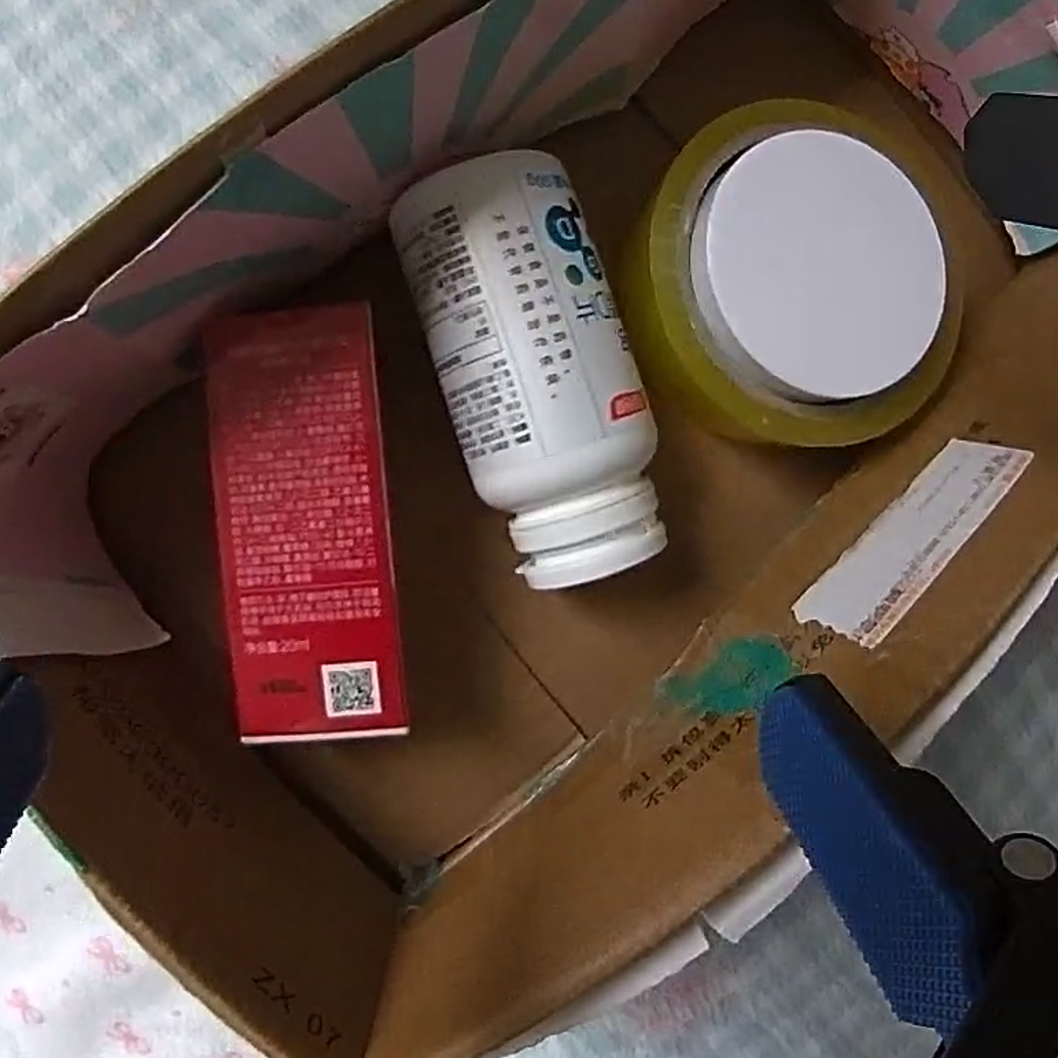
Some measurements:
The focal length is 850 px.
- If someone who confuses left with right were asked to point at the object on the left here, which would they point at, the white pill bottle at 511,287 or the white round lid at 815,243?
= the white round lid
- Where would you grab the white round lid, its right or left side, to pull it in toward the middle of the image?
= left
